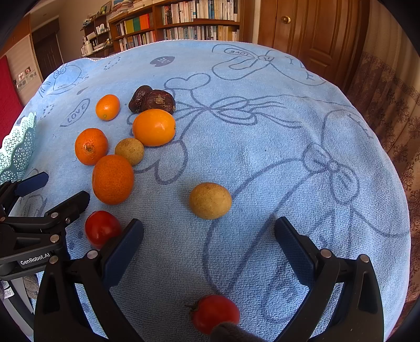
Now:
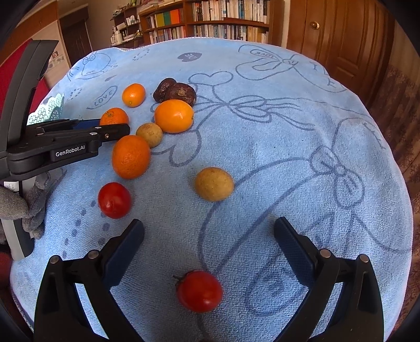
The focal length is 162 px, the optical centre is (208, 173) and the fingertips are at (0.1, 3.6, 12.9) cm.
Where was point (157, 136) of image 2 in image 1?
[138, 153]
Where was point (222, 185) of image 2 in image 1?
[221, 202]
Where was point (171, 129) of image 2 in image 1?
[153, 143]
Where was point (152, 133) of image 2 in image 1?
[132, 150]
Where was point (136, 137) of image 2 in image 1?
[116, 157]
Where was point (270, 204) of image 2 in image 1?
[270, 212]
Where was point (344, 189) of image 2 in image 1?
[340, 185]
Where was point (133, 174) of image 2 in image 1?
[118, 199]
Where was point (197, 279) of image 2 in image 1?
[210, 304]
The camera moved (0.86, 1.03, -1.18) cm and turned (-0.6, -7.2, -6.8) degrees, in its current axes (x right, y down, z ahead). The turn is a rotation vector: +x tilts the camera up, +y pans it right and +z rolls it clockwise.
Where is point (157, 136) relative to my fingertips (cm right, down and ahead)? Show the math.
Match in image 1: (138, 153)
Lens distortion: too large to triangulate
Depth ≈ 15.0 cm
Right of the camera ≈ -5.0 cm
Down from the camera ≈ -3.6 cm
Offset = (right, down, depth) − fingertips = (-5.0, -3.6, 15.0) − (0.1, 3.6, 12.9) = (-5.1, -7.2, 2.1) cm
If I closed now, would that point be between the fingertips? no
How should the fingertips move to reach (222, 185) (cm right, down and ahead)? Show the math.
Match in image 1: (221, 202)
Lens distortion: small
Corrected for the turn = (221, 202) rotated by (0.6, 7.2, 6.8) degrees = (238, 203)
Disparity in y = 203 − 185 = 18 px
Pixels from centre = 203 − 173 = 30 px
Depth = (focal length × move down − pixels from centre × move ahead) / disparity = (162 × 1.03 − 30 × (-1.18)) / 18 = (166.86 − (-35.4)) / 18 = 202.26 / 18 = 11.2 cm
Right of the camera = (x − centre x) × depth / focal length = (222 − 208) × 11.2 / 162 = 1.0 cm
Down from the camera = (y − centre y) × depth / focal length = (185 − 173) × 11.2 / 162 = 0.8 cm
Offset = (right, down, depth) − fingertips = (1.0, 0.8, 11.2) − (0.1, 3.6, 12.9) = (0.9, -2.8, -1.7) cm
If I closed now, would that point be between the fingertips? no
